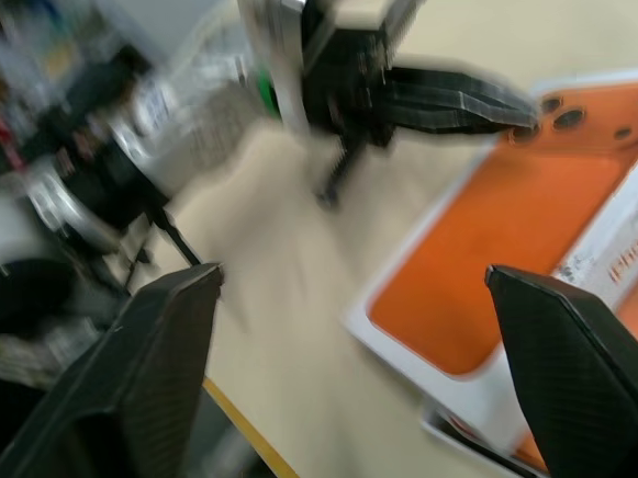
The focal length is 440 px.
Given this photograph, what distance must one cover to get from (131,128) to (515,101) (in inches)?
8.25

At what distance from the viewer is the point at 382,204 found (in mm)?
286

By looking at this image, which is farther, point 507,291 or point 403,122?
point 403,122

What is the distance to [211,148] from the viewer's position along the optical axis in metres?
0.27

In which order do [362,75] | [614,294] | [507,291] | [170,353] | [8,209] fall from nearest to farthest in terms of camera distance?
[170,353]
[507,291]
[614,294]
[362,75]
[8,209]

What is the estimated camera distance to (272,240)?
34.2 cm

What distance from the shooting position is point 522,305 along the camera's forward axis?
0.09 meters

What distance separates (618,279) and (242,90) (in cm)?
20.7

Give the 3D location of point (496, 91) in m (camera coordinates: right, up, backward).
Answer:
(0.074, 0.061, -0.178)

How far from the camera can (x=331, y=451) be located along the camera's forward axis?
0.22m

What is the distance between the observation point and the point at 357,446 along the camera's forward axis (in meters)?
0.21

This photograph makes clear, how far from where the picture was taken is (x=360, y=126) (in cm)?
21.6

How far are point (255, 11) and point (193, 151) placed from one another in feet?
0.39

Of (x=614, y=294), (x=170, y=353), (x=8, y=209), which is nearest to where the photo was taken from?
(x=170, y=353)

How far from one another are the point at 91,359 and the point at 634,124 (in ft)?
0.66

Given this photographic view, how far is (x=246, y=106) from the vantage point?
26.2 centimetres

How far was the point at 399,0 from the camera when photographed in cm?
20.8

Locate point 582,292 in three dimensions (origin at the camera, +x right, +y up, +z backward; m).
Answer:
(0.047, -0.009, -0.076)

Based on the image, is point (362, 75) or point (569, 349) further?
point (362, 75)

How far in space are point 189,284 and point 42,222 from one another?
0.23 m

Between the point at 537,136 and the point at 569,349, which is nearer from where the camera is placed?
the point at 569,349

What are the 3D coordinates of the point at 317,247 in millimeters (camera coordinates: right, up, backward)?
(-1, -6, -307)

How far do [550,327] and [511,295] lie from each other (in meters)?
0.02
